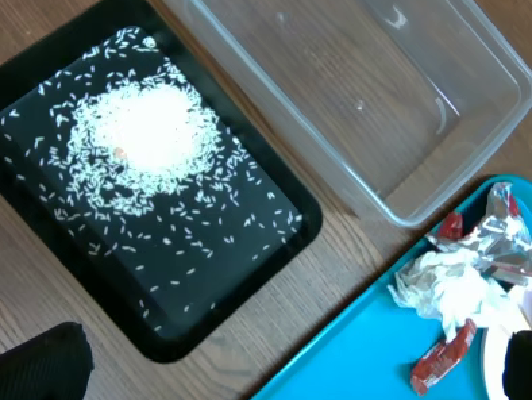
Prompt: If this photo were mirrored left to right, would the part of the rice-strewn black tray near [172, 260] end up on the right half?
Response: yes

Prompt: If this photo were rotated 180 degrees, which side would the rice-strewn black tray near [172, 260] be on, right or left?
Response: right

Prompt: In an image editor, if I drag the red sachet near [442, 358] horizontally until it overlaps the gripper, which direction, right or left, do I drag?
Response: left

